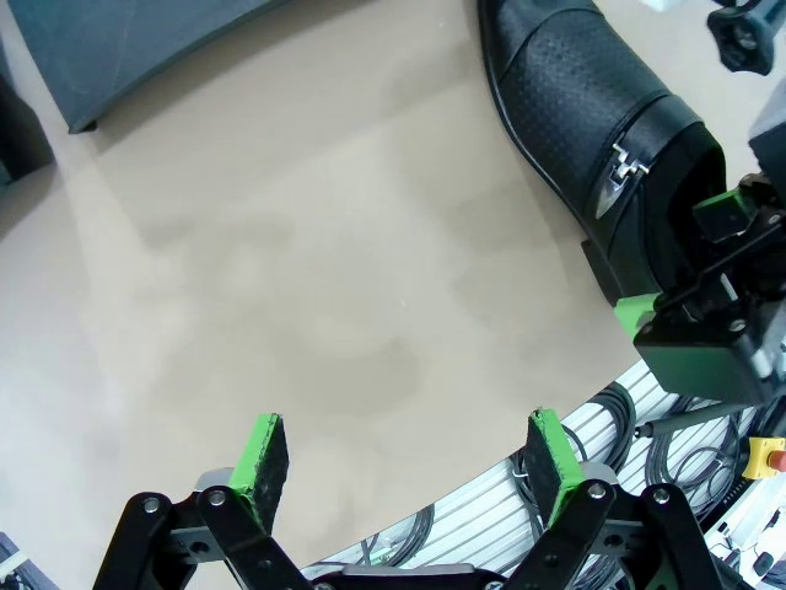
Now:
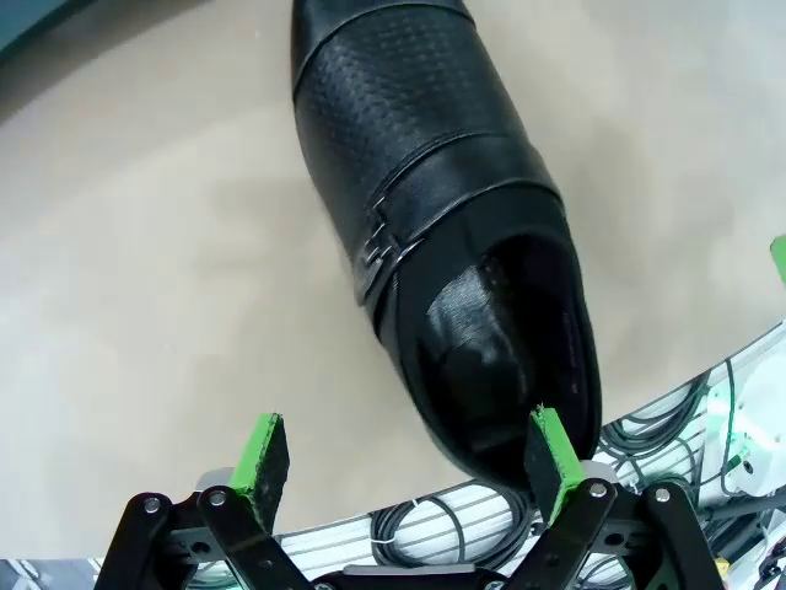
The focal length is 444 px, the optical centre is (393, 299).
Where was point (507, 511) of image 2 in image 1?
[612, 424]
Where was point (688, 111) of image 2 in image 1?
[708, 68]
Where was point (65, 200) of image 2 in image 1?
[272, 184]
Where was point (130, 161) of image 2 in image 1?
[345, 139]
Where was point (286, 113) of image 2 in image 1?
[478, 92]
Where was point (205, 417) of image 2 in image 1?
[440, 363]
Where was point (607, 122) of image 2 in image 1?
[667, 83]
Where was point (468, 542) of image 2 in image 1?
[586, 460]
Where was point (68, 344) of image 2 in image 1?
[286, 331]
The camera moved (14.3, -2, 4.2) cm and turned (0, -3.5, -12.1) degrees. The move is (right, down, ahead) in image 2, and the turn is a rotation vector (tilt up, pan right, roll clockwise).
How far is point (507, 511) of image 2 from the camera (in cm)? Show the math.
Same point in image 1: (612, 424)
Lens distortion: too large to triangulate
Depth by eye ≈ 44.4 cm
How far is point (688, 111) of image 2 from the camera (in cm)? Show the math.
Same point in image 1: (708, 68)
Lens distortion: too large to triangulate
Depth by eye ≈ 21.8 cm
